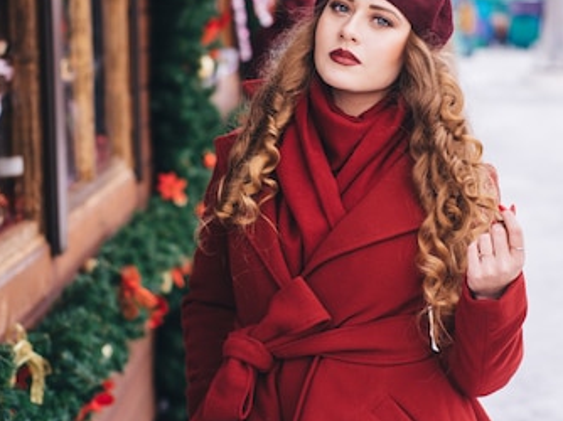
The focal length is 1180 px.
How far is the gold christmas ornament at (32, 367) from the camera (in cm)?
305.7
